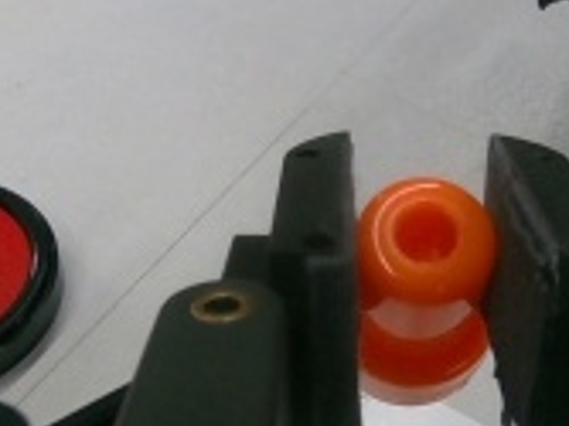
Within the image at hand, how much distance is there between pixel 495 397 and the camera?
0.205 meters

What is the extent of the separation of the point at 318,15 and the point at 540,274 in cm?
25.5

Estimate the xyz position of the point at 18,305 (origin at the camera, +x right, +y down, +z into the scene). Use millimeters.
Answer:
(-68, 24, 199)

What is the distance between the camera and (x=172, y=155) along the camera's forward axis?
25.9cm

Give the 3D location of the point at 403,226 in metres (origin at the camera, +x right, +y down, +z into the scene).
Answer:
(0.017, 0.002, 0.102)

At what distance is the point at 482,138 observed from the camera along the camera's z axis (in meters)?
0.278

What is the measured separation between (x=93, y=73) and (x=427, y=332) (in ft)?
0.695

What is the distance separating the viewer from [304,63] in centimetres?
29.8

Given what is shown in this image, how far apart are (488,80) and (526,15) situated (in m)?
0.057

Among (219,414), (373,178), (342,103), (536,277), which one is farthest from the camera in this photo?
(342,103)

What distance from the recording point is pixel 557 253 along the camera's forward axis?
0.260ft

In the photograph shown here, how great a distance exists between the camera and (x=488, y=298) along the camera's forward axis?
10.3 centimetres

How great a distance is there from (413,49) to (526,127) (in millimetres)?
60

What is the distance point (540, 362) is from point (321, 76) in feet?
0.733

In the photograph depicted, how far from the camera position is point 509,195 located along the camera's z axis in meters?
0.098

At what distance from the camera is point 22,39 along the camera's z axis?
11.51 inches

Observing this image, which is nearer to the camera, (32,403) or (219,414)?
(219,414)

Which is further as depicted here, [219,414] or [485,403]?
[485,403]

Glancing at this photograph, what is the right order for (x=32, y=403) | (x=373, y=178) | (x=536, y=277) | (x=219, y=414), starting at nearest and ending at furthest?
(x=219, y=414) → (x=536, y=277) → (x=32, y=403) → (x=373, y=178)

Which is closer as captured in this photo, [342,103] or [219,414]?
[219,414]

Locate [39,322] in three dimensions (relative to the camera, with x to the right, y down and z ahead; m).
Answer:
(-0.064, 0.029, 0.202)

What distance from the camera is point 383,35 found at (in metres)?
0.316

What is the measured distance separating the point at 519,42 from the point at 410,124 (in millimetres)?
81
